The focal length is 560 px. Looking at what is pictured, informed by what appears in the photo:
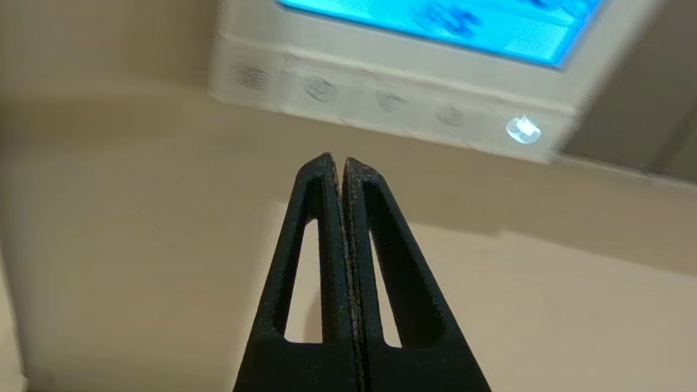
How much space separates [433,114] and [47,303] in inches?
6.38

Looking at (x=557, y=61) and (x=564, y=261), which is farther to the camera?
(x=564, y=261)

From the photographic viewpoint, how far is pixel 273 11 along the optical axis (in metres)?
0.12

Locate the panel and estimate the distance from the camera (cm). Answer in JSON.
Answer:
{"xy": [258, 3], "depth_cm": 11.6}

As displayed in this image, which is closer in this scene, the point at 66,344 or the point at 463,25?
the point at 463,25

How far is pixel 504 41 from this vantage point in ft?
0.42

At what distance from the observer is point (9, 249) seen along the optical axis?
183 millimetres

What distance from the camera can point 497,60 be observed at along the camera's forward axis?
0.13 meters

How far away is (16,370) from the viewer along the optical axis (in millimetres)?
218

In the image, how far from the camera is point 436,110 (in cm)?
13.8

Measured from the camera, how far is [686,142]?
0.15 meters

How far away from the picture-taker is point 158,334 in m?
0.22

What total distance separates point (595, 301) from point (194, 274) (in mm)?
154

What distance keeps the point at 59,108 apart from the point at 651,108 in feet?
0.51

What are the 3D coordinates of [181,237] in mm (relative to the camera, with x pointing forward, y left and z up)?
(185, 56, -14)

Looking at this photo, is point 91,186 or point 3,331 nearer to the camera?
point 91,186

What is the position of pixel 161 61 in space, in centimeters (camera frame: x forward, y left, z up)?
(14.0, 4.8, 3.5)

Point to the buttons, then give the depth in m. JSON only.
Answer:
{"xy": [389, 102], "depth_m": 0.135}

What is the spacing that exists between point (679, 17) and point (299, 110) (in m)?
0.09
